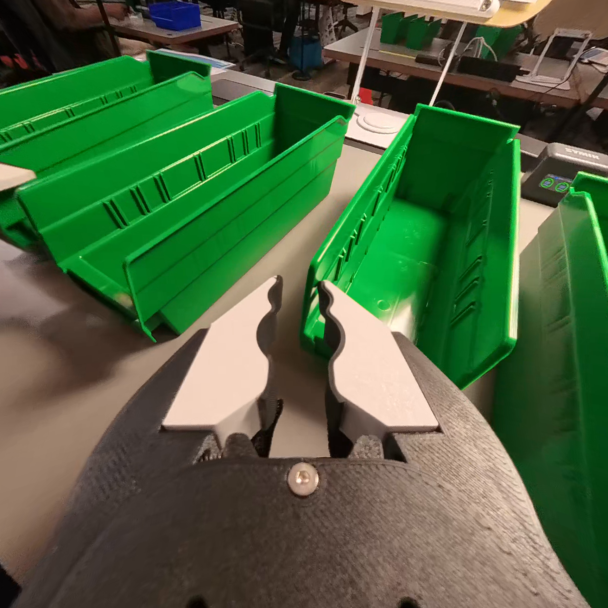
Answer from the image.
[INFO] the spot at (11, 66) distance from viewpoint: 243 cm
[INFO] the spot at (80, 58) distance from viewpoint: 156 cm
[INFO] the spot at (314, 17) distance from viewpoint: 354 cm
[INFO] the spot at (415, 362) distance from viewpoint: 8 cm
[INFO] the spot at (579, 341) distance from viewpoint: 14 cm
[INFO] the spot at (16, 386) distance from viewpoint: 19 cm
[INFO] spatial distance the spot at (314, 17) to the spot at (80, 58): 351 cm
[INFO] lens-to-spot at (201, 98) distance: 34 cm
